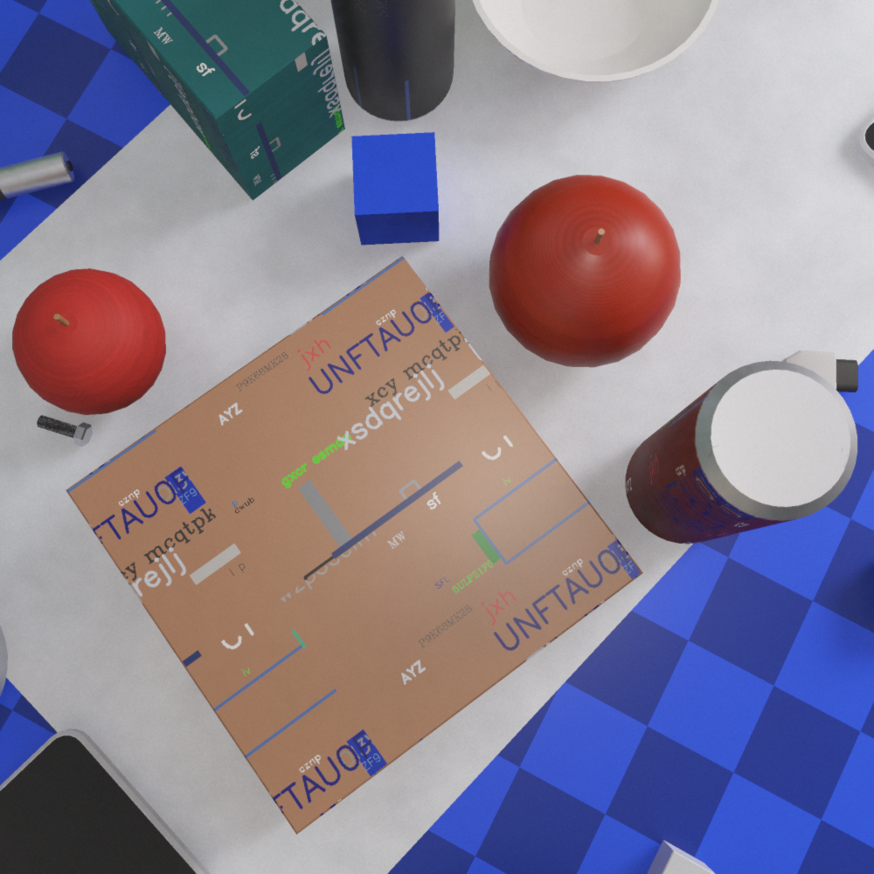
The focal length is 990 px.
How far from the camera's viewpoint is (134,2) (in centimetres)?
40.5

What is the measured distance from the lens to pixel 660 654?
0.442 meters

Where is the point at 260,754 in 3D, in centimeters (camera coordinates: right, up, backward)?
(-6.7, -12.1, -37.9)

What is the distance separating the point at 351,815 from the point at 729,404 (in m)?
0.243

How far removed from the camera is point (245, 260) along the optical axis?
0.472 metres

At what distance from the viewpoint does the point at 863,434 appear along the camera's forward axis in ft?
1.502

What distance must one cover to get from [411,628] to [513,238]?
0.163 m

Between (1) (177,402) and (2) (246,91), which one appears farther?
(1) (177,402)

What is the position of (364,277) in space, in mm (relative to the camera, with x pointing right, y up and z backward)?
(-34, 75, -471)

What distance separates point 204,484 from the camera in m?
0.396

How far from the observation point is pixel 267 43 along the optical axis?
1.317 feet

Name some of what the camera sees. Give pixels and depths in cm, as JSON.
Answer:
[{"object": "bolt", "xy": [67, 429], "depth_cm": 45.2}, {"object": "can", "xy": [745, 455], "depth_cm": 32.0}]

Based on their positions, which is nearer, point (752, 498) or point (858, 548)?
point (752, 498)

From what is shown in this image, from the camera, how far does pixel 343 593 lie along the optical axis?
1.276ft

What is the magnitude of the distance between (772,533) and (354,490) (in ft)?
0.636

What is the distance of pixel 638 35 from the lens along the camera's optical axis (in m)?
0.486

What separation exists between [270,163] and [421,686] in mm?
245
